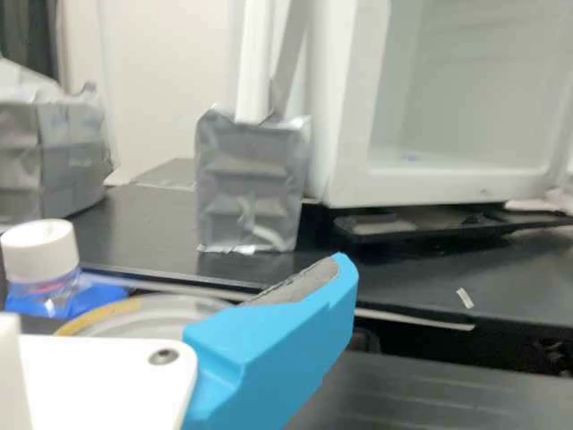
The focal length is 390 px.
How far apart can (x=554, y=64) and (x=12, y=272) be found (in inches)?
22.33

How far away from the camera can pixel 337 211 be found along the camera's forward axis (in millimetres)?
398

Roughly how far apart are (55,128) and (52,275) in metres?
0.19

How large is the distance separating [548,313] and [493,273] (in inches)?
2.47

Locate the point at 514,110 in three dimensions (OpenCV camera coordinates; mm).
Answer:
(288, -134, 508)

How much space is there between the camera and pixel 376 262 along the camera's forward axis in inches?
13.45

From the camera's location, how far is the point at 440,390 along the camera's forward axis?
0.603ft

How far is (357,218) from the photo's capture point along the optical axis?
0.37 m

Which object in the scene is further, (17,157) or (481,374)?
(17,157)

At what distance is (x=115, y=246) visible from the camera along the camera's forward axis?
34.4 centimetres

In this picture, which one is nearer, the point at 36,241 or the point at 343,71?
the point at 36,241

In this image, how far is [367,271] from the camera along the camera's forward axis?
0.32 m

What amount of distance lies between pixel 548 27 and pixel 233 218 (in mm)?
438

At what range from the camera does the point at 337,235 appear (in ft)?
1.31

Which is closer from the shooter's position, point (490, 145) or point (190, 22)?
point (490, 145)

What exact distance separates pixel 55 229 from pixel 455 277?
11.81 inches

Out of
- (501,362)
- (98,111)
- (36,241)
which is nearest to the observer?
(36,241)

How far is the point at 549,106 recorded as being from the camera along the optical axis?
18.46 inches

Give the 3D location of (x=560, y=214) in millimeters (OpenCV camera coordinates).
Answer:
(328, 0, 480)

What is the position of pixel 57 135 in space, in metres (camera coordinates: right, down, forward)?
(-0.221, -0.075, 0.375)

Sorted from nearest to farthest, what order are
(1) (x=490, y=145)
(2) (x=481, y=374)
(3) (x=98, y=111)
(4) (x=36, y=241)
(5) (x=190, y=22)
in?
(2) (x=481, y=374) < (4) (x=36, y=241) < (3) (x=98, y=111) < (1) (x=490, y=145) < (5) (x=190, y=22)

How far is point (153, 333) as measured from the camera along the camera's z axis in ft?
0.63

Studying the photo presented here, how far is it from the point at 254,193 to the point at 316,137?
0.08 m
